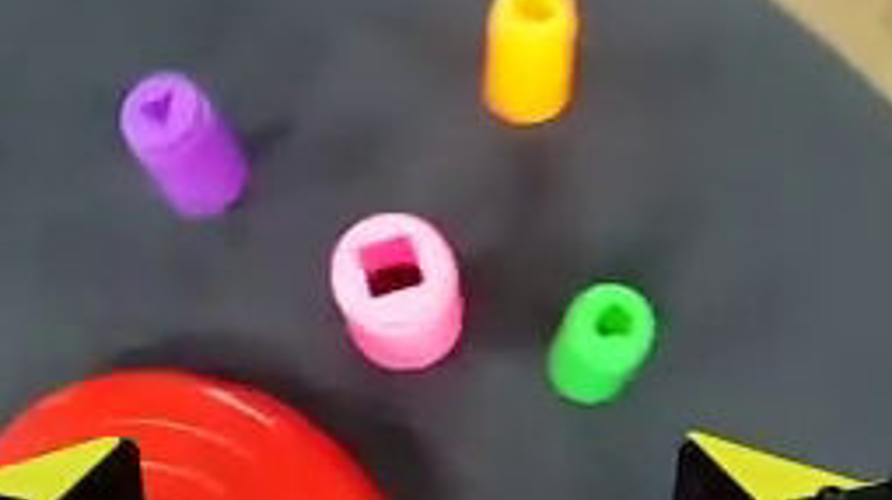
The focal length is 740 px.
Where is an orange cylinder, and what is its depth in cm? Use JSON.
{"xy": [529, 50], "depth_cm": 25.8}
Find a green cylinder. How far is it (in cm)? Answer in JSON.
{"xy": [599, 344], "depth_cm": 20.8}
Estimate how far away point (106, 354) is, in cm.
25.7
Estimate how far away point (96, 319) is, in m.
0.26
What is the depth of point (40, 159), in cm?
29.7
